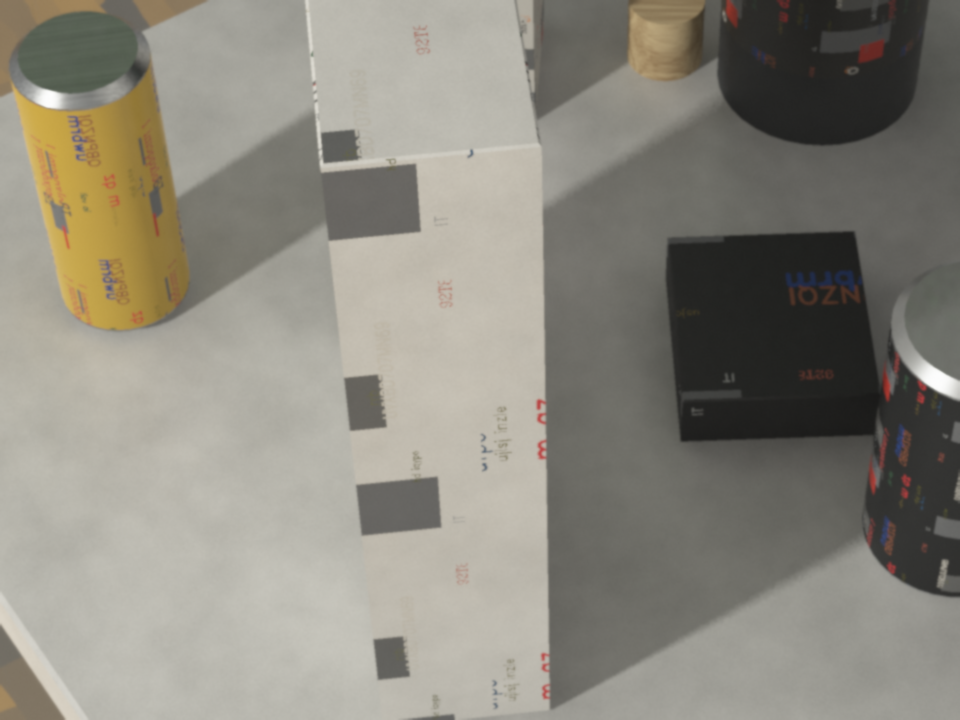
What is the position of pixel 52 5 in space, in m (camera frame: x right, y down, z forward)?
(-0.386, -0.320, 2.257)

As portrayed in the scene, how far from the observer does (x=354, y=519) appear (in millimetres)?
957

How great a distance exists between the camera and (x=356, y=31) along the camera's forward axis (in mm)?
709

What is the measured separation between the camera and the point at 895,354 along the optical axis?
0.852m

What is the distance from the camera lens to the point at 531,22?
104.7 centimetres

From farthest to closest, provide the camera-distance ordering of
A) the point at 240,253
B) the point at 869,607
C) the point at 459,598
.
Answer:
the point at 240,253
the point at 869,607
the point at 459,598

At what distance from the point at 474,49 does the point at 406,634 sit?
236 millimetres

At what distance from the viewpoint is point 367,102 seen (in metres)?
0.690

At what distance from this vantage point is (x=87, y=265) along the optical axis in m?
0.987

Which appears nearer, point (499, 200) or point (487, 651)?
point (499, 200)

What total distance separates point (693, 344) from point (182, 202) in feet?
0.781

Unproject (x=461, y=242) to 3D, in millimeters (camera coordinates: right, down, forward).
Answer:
(-5, -33, 704)

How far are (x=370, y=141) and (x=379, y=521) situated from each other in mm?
164

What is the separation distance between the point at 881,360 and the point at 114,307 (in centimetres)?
30.8

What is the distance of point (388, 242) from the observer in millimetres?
701

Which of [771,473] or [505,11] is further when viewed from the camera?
[771,473]

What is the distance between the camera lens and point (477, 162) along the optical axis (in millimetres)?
680
